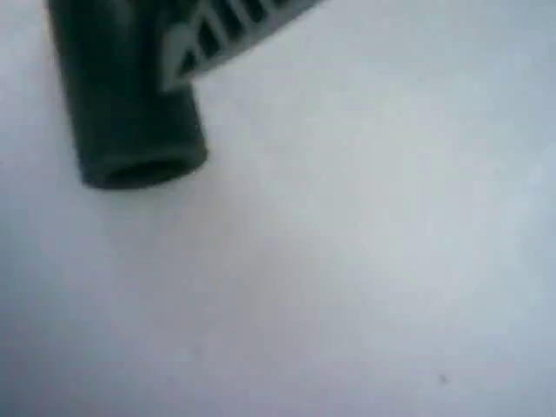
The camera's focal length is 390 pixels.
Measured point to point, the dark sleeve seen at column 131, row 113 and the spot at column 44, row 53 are 3 inches apart.
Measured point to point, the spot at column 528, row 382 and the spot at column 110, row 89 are 8 inches apart.
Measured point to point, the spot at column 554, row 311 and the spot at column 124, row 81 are 8 inches apart.
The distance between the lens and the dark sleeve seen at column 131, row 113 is 4 inches.
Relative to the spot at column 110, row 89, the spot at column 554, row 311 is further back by 3 inches.
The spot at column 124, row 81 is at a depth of 4 inches.
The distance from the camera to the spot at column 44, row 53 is 5 inches.
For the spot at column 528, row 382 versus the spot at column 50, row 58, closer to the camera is the spot at column 50, row 58.
